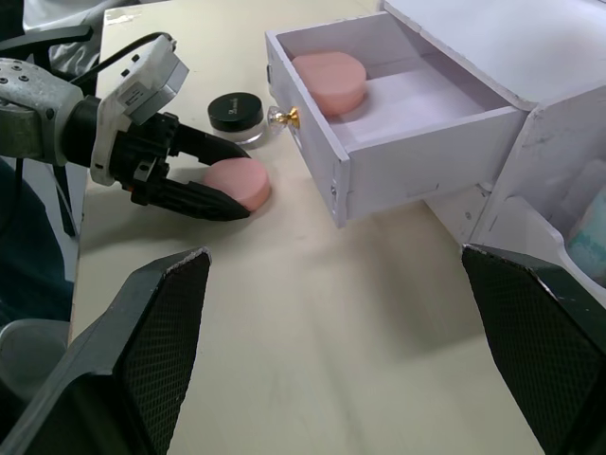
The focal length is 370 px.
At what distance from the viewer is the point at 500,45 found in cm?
20.7

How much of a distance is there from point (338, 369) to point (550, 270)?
0.526ft

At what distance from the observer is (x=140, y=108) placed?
0.786ft

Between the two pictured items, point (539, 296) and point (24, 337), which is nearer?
point (539, 296)

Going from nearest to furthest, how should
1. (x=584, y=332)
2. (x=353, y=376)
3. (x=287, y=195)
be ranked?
(x=584, y=332)
(x=353, y=376)
(x=287, y=195)

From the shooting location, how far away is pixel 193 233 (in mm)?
281

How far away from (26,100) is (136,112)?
0.07 meters

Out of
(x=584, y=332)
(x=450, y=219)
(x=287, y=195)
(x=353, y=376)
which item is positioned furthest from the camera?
(x=287, y=195)

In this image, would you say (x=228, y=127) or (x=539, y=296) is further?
(x=228, y=127)

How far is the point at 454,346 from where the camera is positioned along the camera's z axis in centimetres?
21.8

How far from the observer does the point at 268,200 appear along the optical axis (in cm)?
30.2

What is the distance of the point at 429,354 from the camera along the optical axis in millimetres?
216

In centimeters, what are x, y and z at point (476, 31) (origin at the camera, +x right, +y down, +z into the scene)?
(10.2, -11.5, 22.0)

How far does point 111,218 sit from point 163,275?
254mm

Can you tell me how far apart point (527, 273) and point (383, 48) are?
24.8 cm

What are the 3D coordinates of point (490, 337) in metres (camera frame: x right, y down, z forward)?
(0.044, 0.027, 0.089)

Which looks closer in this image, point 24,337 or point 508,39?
point 508,39

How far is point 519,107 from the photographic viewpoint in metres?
0.17

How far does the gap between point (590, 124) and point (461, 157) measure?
2.62 inches

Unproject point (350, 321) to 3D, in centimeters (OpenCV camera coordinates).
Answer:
(2.8, 6.1, 23.2)

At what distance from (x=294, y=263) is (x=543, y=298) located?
0.20 m

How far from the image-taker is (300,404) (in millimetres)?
201

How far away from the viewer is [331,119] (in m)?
0.24
